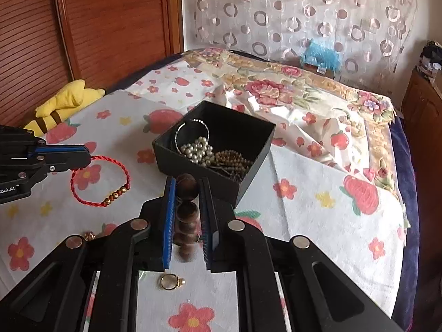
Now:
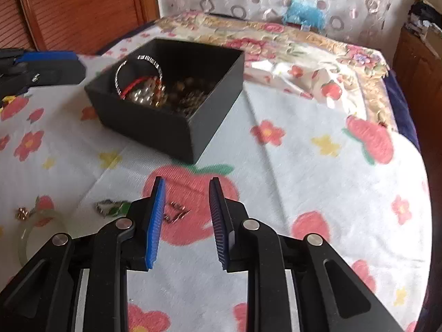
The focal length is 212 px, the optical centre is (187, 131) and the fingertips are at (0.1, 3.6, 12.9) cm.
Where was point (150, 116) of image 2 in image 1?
[206, 174]
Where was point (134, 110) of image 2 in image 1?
[192, 168]
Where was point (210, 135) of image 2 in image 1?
[246, 189]
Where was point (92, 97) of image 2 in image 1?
[155, 150]
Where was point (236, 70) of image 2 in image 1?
[268, 141]
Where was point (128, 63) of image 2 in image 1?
[185, 125]
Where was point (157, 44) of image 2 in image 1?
[205, 106]
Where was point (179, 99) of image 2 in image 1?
[224, 159]
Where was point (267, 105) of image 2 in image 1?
[286, 165]
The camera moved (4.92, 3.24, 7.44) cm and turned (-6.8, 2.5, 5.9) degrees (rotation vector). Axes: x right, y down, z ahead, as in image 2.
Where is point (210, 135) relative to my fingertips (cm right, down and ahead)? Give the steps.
Match in image 1: (246, 189)
Lens distortion: too large to triangulate
Depth by eye ≈ 19.6 cm
Right of the camera = (x - centre x) × depth / focal length = (210 - 187) × 19.6 / 212 = 2.1 cm
Down from the camera = (y - centre y) × depth / focal length = (135 - 131) × 19.6 / 212 = 0.4 cm
Offset = (right, down, depth) - fingertips = (2.1, 0.4, 19.6) - (0.1, 3.6, 12.9) = (2.0, -3.2, 6.7) cm
If I closed now, would that point be between the fingertips? no
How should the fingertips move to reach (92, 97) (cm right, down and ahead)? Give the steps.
Match in image 1: (155, 150)
Lens distortion: too large to triangulate
Depth by eye ≈ 20.1 cm
Right of the camera ≈ -9.8 cm
Down from the camera ≈ -3.5 cm
Offset = (right, down, depth) - fingertips = (-9.8, -3.5, 20.1) - (0.1, 3.6, 12.9) = (-9.9, -7.1, 7.2) cm
If I closed now, would that point be between the fingertips? no
